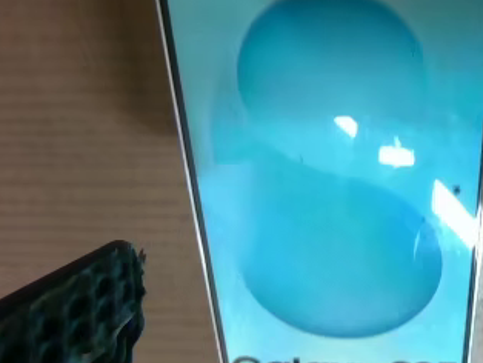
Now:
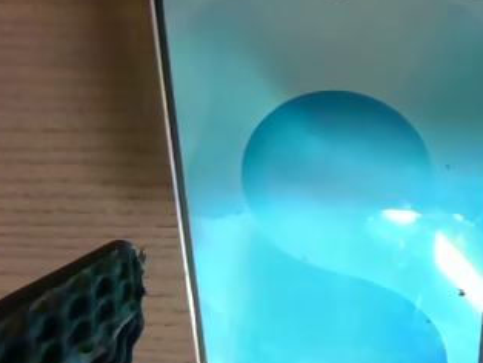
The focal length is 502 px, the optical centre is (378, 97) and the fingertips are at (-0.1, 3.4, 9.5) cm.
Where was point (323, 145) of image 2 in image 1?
[317, 47]
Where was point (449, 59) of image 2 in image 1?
out of view
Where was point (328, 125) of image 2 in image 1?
[321, 25]
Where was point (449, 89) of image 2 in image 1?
out of view
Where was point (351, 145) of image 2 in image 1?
[345, 47]
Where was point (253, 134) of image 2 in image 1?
[247, 33]
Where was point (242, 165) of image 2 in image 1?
[237, 67]
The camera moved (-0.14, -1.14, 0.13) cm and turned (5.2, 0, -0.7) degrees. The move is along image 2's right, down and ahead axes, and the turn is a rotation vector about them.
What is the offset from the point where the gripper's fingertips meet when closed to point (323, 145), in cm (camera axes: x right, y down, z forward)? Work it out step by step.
Match in image 1: (317, 47)
Lens distortion: small
With the camera's turn undone = (317, 47) rotated by (-5.2, 0, 0.7) degrees = (318, 92)
Shift in y = 92 - 145 = -53 px
Pixels from centre = 92 - 97 = -5 px
Depth = (focal length * move down - pixels from centre * move ahead) / shift = (502 * (-1.14) - (-5) * 0.13) / (-53) = (-572.28 - (-0.65)) / (-53) = -571.63 / (-53) = 10.8 cm
Right of the camera = (x - centre x) * depth / focal length = (323 - 378) * 10.8 / 502 = -1.2 cm
Down from the camera = (y - centre y) * depth / focal length = (145 - 97) * 10.8 / 502 = 1.0 cm
Offset = (right, down, depth) - fingertips = (-1.2, 1.0, 10.8) - (-0.1, 3.4, 9.5) = (-1.1, -2.4, 1.3) cm
Is that point where the fingertips would close? no
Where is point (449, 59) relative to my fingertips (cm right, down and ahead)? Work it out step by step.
Match in image 1: out of view, so can't triangulate
Depth ~ 9.7 cm
Right of the camera = (x - centre x) * depth / focal length = (449 - 378) * 9.7 / 502 = 1.4 cm
Down from the camera = (y - centre y) * depth / focal length = (59 - 97) * 9.7 / 502 = -0.7 cm
Offset = (right, down, depth) - fingertips = (1.4, -0.7, 9.7) - (-0.1, 3.4, 9.5) = (1.5, -4.1, 0.2) cm
Is that point where the fingertips would close? no
